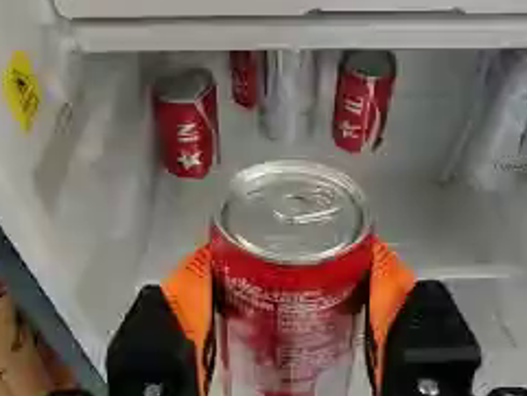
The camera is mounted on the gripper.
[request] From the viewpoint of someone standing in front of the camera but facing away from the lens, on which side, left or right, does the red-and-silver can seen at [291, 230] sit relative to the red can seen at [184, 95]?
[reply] right
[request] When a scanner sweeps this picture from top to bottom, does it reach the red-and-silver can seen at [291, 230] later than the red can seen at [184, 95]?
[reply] yes
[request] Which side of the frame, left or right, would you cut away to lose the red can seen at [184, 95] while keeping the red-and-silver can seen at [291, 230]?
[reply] left
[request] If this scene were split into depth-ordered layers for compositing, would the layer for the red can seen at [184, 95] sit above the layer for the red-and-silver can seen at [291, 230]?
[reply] no
